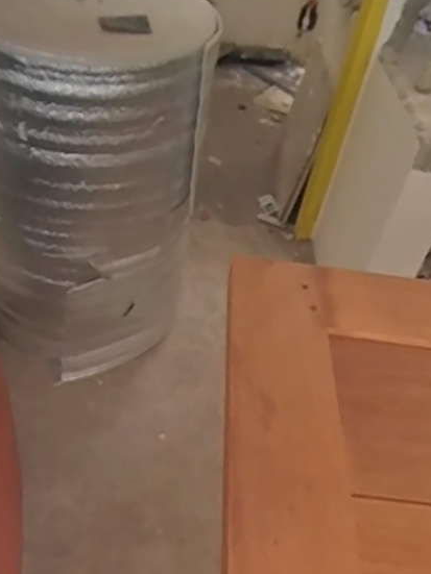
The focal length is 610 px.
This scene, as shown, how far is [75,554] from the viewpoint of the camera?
1488mm

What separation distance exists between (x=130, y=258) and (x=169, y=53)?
0.577 metres

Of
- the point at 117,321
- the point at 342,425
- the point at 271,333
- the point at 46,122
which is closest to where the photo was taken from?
the point at 342,425

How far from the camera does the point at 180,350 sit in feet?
6.589

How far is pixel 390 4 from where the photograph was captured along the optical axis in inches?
66.45

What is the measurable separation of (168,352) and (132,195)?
0.660 metres

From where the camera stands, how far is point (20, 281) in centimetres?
176.7

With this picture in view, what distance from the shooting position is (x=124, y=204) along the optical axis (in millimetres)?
1503

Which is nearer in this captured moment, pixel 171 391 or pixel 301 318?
pixel 301 318

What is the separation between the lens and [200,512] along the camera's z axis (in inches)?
62.55

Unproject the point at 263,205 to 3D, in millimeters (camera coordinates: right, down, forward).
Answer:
(204, -346, 2617)

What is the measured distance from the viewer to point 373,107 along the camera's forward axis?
178.9cm

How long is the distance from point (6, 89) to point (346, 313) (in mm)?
820

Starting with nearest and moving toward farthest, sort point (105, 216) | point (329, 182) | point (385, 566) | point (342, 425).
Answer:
point (385, 566)
point (342, 425)
point (105, 216)
point (329, 182)

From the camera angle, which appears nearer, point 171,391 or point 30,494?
point 30,494

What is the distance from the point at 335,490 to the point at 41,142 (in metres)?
1.009

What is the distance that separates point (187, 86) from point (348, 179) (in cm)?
78.6

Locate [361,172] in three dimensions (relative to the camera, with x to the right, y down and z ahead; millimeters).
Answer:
(438, -343, 1854)

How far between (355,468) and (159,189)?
98.0cm

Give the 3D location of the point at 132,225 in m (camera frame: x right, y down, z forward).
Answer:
(-0.217, -0.159, 1.572)

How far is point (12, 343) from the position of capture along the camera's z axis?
6.523 ft

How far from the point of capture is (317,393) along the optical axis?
0.769 meters

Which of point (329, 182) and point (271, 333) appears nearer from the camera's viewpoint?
point (271, 333)
